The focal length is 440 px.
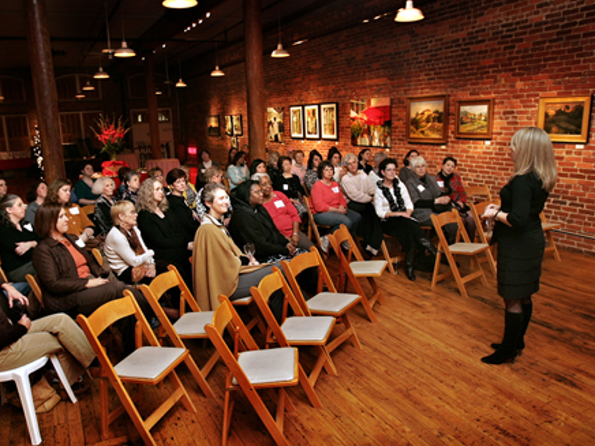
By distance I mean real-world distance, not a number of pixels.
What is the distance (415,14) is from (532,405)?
441 cm

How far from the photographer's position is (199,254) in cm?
359

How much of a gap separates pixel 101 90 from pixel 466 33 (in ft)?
60.0

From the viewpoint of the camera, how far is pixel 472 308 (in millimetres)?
4560

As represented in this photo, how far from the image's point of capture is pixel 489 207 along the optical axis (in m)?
3.34

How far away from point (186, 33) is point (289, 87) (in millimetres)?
4667

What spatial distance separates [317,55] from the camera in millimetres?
10623

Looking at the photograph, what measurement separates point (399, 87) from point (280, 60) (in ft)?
15.5

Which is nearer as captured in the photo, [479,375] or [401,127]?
[479,375]

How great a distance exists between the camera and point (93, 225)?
5.72m

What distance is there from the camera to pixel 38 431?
271 centimetres

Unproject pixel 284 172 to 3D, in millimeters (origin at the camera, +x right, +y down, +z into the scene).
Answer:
(-219, -798, 6955)

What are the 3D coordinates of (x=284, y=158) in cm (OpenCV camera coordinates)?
(-22, -101, 692)

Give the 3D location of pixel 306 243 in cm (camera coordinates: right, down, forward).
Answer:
(9, 24, 515)

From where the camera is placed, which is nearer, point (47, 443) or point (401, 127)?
point (47, 443)

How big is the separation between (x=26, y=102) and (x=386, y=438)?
72.3 feet

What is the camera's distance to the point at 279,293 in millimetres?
3766

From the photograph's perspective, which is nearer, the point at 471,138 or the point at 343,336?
the point at 343,336

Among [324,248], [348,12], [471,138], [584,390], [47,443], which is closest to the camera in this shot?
[47,443]

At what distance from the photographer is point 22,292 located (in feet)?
12.9

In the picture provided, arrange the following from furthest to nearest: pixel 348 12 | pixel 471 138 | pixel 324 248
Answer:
pixel 348 12, pixel 471 138, pixel 324 248

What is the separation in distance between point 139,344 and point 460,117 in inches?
246

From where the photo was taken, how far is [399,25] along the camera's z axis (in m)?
8.20
